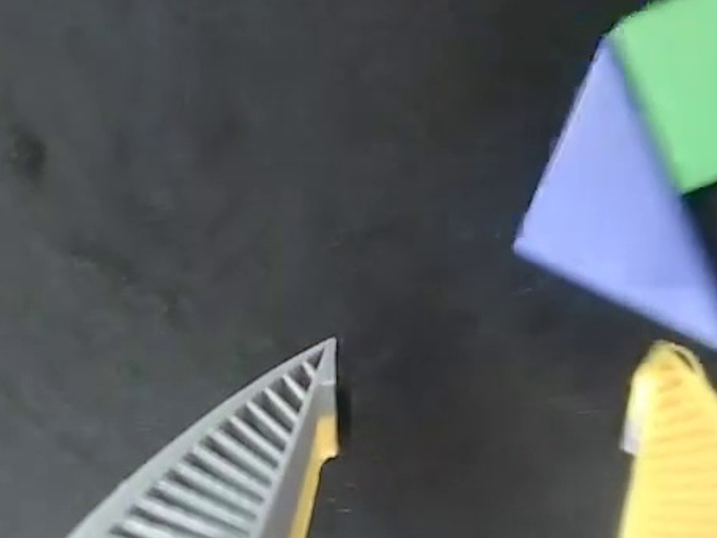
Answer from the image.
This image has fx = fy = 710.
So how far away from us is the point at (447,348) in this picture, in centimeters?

17.3 cm

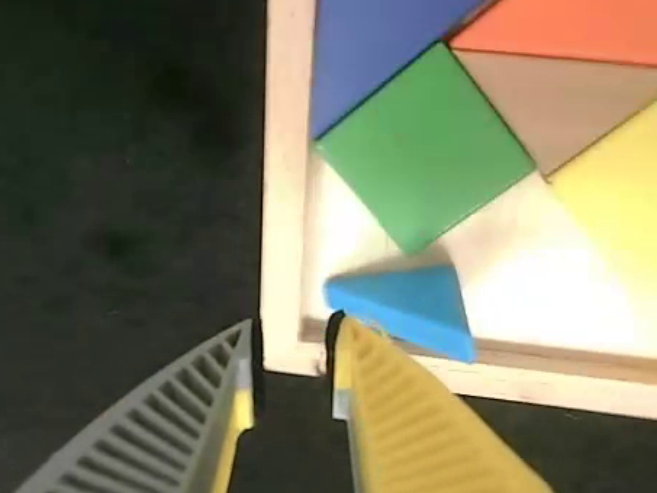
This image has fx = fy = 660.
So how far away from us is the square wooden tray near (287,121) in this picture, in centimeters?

15.2 cm

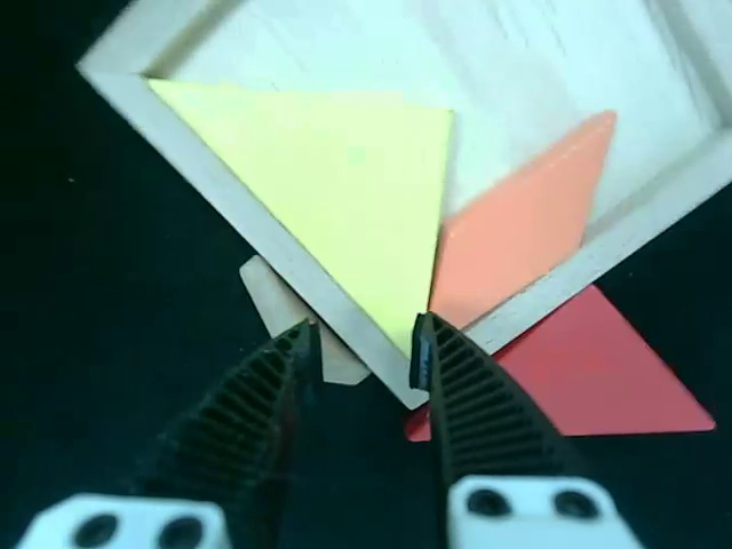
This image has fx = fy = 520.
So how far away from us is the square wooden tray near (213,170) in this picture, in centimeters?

12.7 cm

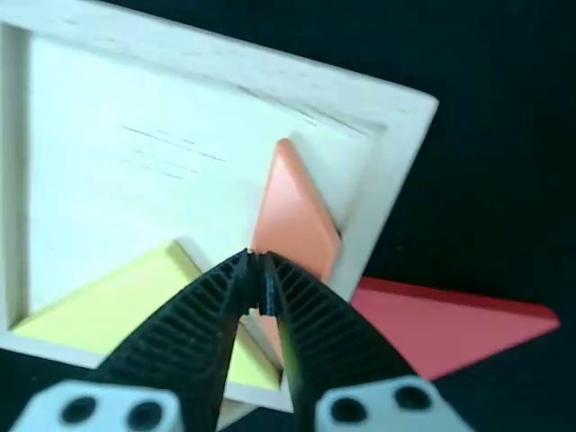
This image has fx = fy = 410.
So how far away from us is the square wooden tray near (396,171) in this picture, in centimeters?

11.8 cm

